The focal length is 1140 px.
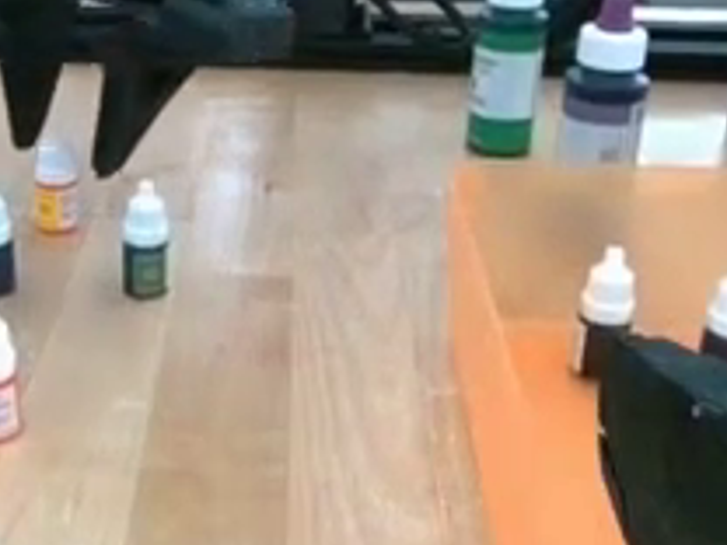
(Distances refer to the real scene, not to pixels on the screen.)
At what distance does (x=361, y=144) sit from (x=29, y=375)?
274mm

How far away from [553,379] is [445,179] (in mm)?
184

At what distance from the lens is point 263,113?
2.181ft

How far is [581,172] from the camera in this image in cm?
44.4

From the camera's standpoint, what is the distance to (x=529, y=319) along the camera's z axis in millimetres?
472

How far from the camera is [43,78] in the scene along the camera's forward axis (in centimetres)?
49.8

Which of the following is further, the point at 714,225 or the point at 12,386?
the point at 714,225

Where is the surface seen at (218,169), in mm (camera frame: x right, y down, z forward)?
(-77, -54, 587)

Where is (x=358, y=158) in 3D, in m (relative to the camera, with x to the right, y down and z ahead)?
(-0.005, -0.061, 0.613)

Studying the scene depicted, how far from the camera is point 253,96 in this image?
68.9 centimetres

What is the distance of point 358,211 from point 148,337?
15.1 centimetres

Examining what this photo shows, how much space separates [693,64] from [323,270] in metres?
0.379

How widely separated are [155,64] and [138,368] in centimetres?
11.9

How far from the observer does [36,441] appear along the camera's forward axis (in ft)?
1.230

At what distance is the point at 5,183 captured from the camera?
21.84 inches

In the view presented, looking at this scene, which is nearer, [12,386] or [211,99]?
[12,386]

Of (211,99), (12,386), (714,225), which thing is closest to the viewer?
(12,386)

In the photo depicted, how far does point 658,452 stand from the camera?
0.101m

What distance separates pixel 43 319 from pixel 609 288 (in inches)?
8.40

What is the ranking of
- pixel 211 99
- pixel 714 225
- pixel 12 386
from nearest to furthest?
1. pixel 12 386
2. pixel 714 225
3. pixel 211 99

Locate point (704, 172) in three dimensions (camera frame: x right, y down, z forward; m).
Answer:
(0.123, -0.038, 0.445)

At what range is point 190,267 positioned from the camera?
49.1cm
